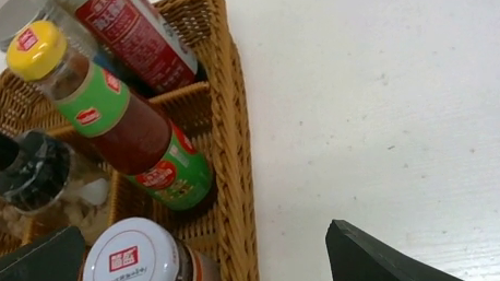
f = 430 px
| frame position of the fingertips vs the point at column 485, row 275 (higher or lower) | Higher. |
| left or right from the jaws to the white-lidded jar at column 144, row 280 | Left. |
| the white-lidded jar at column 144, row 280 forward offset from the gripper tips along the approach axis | 2.9 centimetres. |
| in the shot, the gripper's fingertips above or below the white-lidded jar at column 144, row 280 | Above. |
